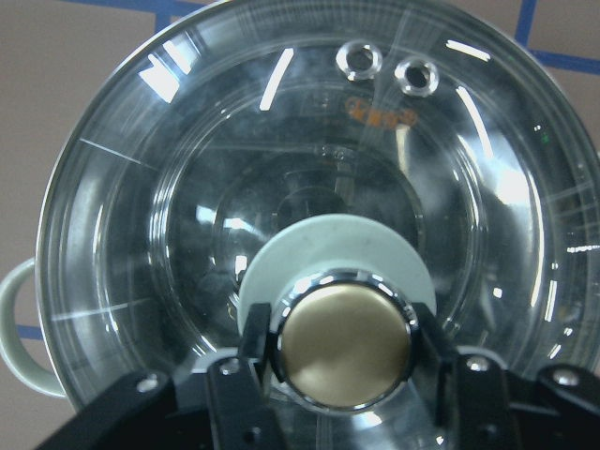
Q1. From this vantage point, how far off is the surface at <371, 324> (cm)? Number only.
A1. 12.7

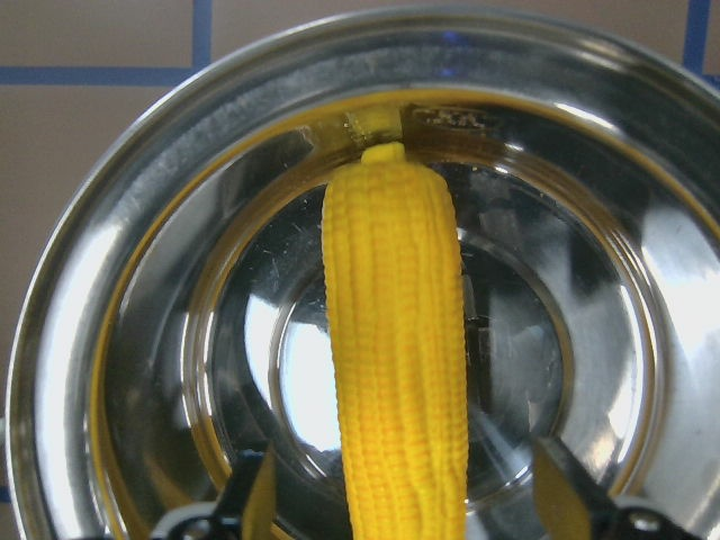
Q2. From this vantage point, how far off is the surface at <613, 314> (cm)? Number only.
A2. 21.1

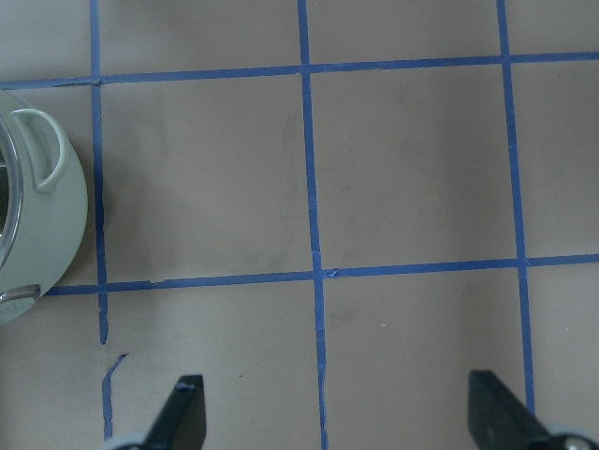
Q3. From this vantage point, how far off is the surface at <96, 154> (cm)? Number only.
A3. 49.5

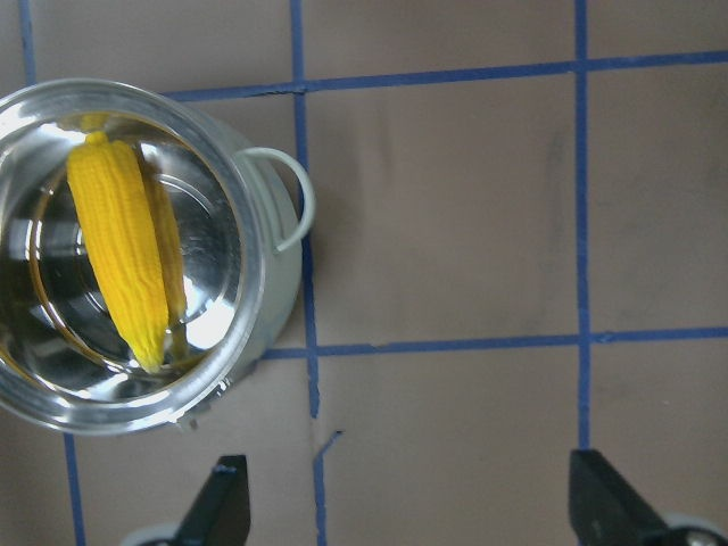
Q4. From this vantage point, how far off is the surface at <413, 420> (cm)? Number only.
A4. 48.6

